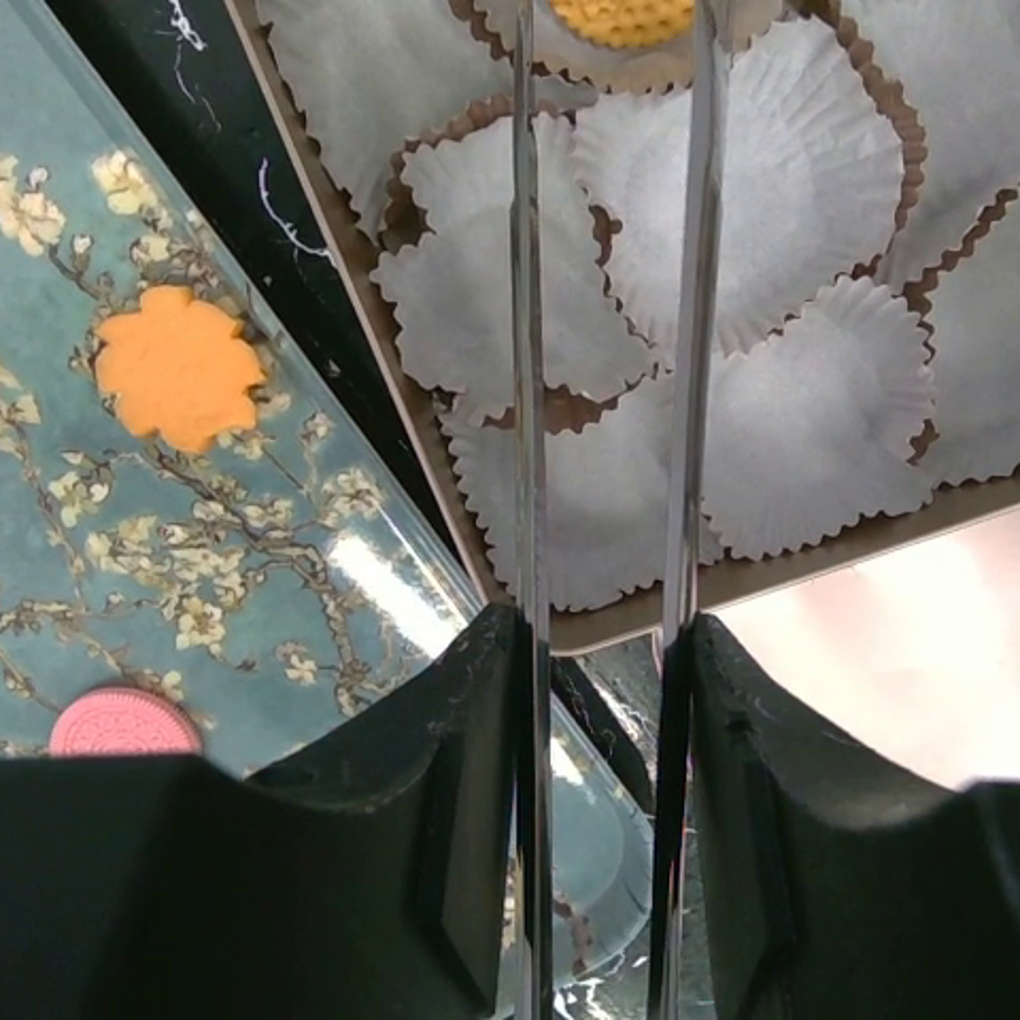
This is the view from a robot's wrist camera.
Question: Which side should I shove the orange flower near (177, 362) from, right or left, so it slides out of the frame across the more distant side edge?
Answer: Left

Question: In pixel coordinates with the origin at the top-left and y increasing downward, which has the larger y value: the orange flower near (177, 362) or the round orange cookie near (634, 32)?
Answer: The orange flower

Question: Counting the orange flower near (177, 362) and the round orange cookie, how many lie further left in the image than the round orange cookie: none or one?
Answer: One

